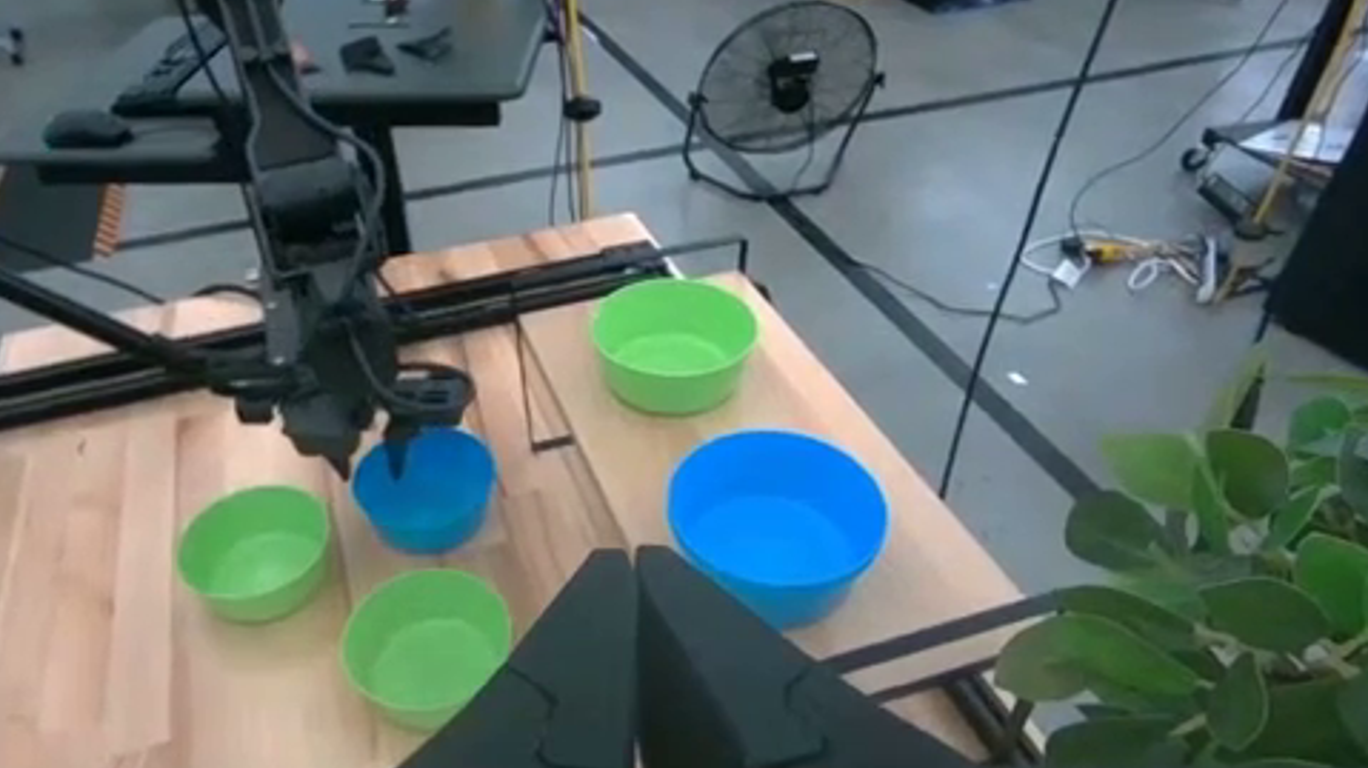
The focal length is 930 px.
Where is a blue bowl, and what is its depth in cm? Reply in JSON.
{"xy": [778, 518], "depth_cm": 55.0}
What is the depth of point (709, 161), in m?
3.18
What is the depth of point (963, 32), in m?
3.99
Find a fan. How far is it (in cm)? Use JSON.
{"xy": [792, 78], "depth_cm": 282.8}
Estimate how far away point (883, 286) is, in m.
2.54
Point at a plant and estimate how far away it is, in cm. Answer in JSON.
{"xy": [1260, 646], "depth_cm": 22.8}
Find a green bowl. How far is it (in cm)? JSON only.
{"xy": [672, 326], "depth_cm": 70.3}
